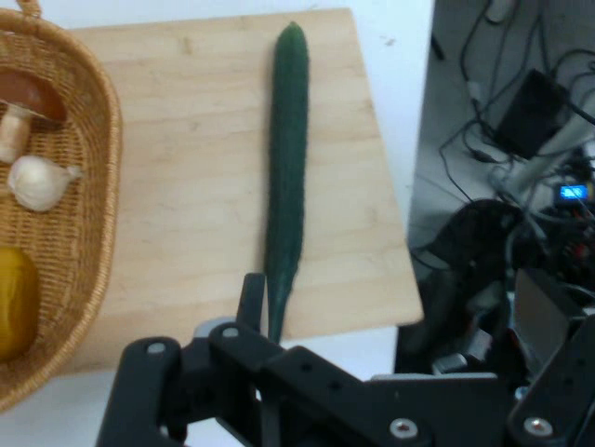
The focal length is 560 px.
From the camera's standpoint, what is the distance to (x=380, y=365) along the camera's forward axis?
0.52m

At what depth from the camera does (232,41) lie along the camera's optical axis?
61.7 cm

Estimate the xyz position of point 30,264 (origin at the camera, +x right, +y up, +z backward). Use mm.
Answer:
(-225, -35, -478)

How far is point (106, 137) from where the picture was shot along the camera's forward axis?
1.717 ft

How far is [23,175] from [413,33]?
17.37 inches

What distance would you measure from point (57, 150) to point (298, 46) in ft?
0.86

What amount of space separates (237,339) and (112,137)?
385 millimetres

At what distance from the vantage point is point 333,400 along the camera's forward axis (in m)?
0.10

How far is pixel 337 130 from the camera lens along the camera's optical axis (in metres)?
0.59

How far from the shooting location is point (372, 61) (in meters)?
0.63

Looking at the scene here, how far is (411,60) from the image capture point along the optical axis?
63.9 centimetres

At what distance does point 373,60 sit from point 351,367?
0.34 meters

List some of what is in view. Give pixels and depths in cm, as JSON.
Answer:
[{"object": "wicker basket", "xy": [89, 234], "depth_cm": 51.8}, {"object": "wooden cutting board", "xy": [195, 185], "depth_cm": 55.4}, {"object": "cucumber", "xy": [285, 169], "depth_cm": 53.0}]

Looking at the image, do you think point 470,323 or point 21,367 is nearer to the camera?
point 21,367

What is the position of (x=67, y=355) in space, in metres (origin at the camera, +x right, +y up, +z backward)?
(-0.173, -0.100, -0.427)

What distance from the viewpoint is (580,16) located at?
1.43 metres

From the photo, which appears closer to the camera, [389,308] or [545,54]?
[389,308]

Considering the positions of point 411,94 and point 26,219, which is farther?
point 411,94
